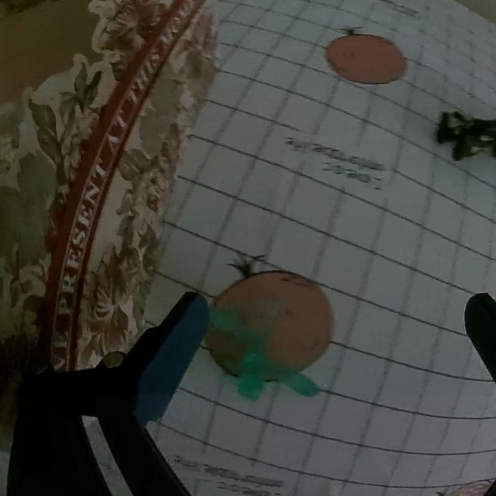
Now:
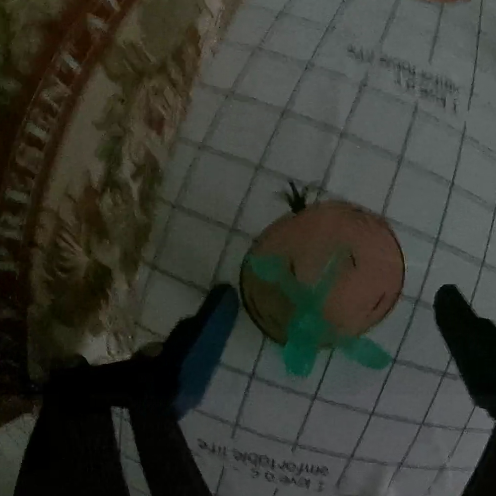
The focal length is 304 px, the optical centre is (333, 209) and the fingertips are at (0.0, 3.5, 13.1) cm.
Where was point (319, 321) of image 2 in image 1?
[264, 360]
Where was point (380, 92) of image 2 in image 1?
[312, 179]
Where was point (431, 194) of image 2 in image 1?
[355, 260]
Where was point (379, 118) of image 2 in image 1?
[311, 201]
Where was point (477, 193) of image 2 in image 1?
[398, 256]
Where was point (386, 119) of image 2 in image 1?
[316, 201]
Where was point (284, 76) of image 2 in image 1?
[236, 167]
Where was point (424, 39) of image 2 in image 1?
[355, 124]
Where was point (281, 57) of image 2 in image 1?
[234, 150]
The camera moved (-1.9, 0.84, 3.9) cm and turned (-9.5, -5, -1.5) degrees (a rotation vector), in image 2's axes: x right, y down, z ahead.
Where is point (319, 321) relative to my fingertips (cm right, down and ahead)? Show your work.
Match in image 1: (264, 360)
Lens distortion: too large to triangulate
Estimated depth: about 12.2 cm
Right of the camera: about -0.6 cm
Down from the camera: about 4.7 cm
From the fingertips = (right, down, depth) - fingertips = (-0.6, 4.7, 12.2) - (0.0, 3.5, 13.1) = (-0.6, 1.2, -0.9) cm
Between the fingers? yes
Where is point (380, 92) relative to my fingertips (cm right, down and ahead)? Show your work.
Match in image 1: (312, 179)
Lens distortion: too large to triangulate
Estimated depth: about 14.2 cm
Right of the camera: about 2.3 cm
Down from the camera: about -5.8 cm
From the fingertips = (right, down, depth) - fingertips = (2.3, -5.8, 14.2) - (0.0, 3.5, 13.1) = (2.3, -9.3, 1.1) cm
Between the fingers? no
